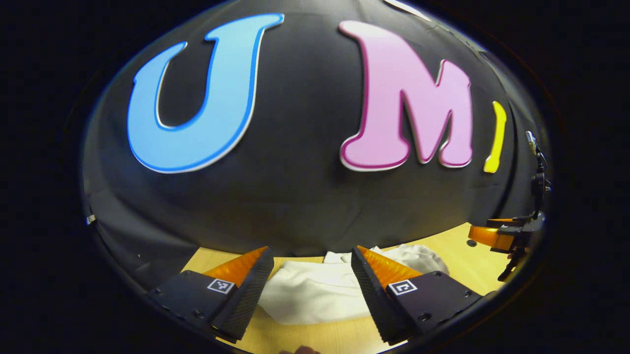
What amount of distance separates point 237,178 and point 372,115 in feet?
0.733

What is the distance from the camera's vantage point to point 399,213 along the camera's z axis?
0.294 metres

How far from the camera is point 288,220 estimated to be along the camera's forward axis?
268 millimetres

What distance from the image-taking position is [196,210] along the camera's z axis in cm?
23.7

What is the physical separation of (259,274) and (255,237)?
21.6 centimetres

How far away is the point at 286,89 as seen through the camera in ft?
0.552

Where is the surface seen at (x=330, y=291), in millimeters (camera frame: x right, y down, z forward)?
(37, 291, 284)

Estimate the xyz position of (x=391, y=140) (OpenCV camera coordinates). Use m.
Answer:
(0.117, -0.072, 0.212)

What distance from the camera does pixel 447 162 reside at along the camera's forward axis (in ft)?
0.781

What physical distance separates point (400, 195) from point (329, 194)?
143 millimetres

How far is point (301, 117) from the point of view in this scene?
0.620 ft

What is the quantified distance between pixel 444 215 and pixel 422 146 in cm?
28.0

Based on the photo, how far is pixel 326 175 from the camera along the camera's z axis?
23.2 centimetres

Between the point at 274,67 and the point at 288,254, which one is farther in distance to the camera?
the point at 288,254

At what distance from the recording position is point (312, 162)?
0.220 metres

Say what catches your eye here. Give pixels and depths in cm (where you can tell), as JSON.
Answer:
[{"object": "garment", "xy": [315, 290], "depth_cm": 28.2}, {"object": "counter", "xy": [339, 339]}]

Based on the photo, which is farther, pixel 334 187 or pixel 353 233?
pixel 353 233

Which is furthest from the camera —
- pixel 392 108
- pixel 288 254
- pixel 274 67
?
pixel 288 254
